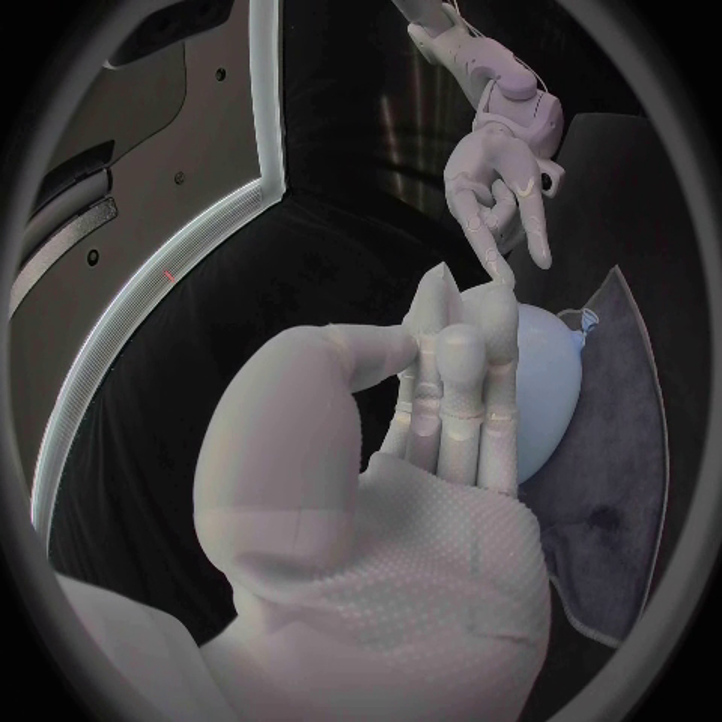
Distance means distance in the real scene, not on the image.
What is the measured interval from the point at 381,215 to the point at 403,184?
233 mm

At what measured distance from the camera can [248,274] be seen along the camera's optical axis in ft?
3.417

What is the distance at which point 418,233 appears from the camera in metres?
1.141

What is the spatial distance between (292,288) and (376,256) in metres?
0.501

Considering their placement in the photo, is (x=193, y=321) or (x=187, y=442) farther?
(x=193, y=321)

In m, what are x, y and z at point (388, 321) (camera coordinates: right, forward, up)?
(0.124, 0.962, 0.157)

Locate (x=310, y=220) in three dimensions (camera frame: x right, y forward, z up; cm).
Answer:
(-36.0, 125.7, 78.6)

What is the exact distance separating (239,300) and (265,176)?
849 millimetres

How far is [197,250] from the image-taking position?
1.020 meters

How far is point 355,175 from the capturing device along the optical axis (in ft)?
3.611

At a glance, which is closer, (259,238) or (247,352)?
(247,352)

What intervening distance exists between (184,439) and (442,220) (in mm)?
1589

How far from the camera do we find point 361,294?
1022 millimetres

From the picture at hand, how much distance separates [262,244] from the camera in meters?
1.150

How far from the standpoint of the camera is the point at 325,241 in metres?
1.172

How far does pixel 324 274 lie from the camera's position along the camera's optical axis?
41.86 inches

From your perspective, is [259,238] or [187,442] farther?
[259,238]
